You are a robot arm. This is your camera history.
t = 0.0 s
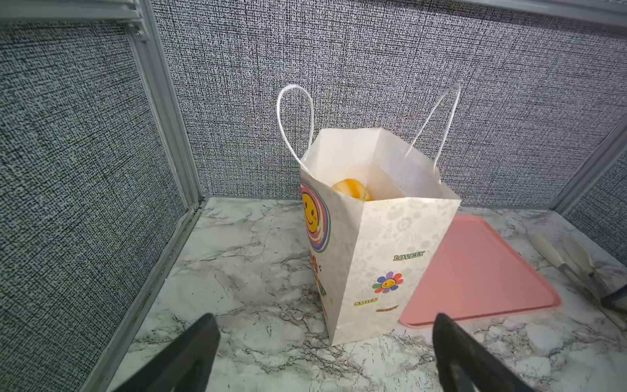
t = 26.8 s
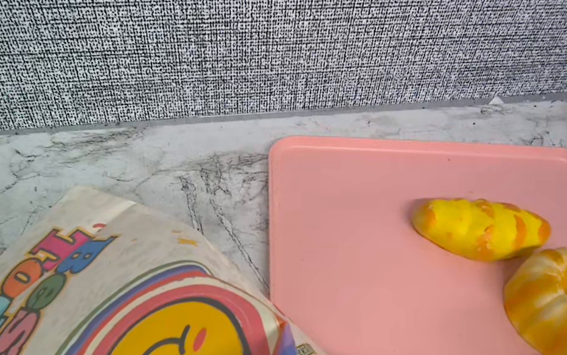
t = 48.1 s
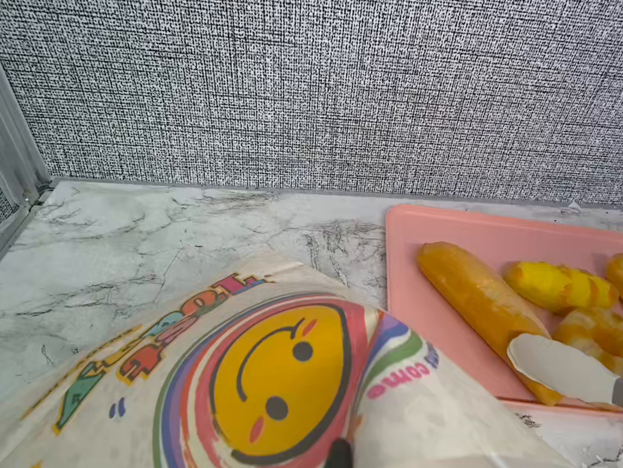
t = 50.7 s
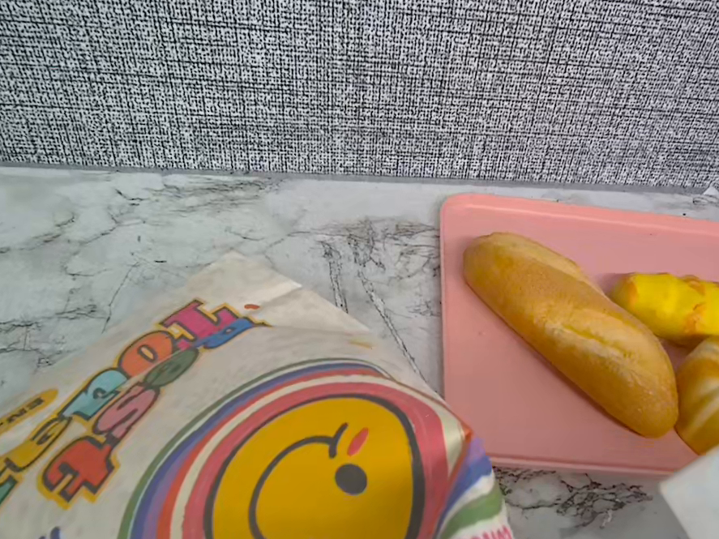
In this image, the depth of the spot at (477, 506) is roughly 9.7cm.
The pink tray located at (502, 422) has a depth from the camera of 36.4cm.
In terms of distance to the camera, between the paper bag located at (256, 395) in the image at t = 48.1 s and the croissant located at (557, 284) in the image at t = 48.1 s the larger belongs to the croissant.
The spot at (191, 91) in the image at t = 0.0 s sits 49.1cm from the camera.
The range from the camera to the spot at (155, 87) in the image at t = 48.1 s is 52.1cm.
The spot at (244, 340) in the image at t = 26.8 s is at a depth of 12.7cm.
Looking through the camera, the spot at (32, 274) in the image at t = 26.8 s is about 19.9cm away.
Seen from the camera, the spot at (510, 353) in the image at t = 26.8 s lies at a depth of 34.7cm.
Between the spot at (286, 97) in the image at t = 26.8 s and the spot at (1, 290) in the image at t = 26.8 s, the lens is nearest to the spot at (1, 290) in the image at t = 26.8 s.
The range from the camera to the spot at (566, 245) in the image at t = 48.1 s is 51.7cm.
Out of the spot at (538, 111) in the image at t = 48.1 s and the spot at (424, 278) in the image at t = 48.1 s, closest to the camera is the spot at (424, 278) in the image at t = 48.1 s.
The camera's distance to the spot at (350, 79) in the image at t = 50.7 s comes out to 53.0cm.
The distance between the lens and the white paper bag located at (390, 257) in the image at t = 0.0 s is 25.8cm.
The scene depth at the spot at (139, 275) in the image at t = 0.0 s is 45.1cm.
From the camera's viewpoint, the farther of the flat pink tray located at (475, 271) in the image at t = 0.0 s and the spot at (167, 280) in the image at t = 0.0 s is the flat pink tray located at (475, 271) in the image at t = 0.0 s.
